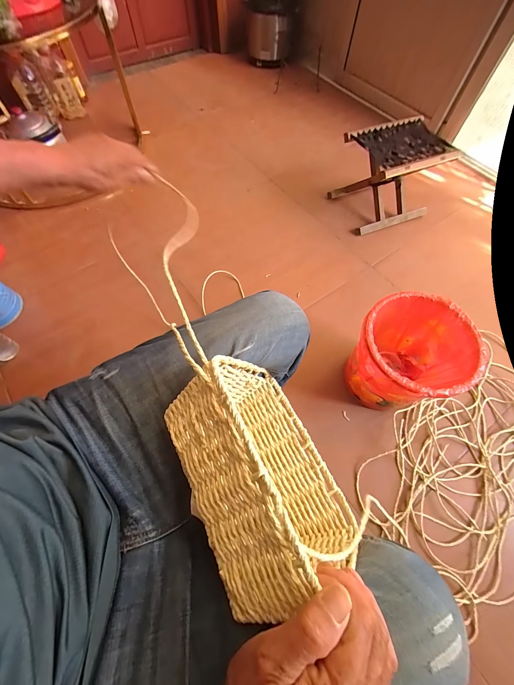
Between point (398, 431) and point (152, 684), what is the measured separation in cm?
69.2

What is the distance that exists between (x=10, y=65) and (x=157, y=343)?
1.555 m

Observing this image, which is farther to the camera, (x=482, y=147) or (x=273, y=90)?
(x=273, y=90)

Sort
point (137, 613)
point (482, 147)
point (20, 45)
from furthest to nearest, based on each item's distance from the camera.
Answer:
point (482, 147) → point (20, 45) → point (137, 613)

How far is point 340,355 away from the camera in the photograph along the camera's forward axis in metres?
0.866

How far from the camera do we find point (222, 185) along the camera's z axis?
116.5 cm

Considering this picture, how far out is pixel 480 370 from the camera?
56.5 centimetres

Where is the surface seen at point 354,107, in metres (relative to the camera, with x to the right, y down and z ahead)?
(0.490, -1.177, 1.397)

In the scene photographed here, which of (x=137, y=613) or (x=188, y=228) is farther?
(x=188, y=228)

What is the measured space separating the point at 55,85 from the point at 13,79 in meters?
0.147

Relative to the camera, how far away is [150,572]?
0.874 ft

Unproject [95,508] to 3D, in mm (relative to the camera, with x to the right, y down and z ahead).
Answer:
(-154, 159, 266)

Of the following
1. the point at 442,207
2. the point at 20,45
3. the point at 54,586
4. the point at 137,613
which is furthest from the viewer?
the point at 442,207

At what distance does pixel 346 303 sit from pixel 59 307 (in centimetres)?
96.8

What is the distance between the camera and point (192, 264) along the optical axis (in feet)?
3.317

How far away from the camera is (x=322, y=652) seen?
0.587 feet

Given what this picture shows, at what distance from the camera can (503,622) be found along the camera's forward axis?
58.6 centimetres

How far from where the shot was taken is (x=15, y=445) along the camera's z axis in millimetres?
275

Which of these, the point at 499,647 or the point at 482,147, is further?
the point at 482,147

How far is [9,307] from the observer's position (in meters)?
0.861

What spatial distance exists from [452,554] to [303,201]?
1209mm

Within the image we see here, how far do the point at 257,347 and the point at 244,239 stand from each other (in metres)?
0.800

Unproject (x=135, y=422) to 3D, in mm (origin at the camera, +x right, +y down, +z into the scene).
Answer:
(-145, 96, 334)
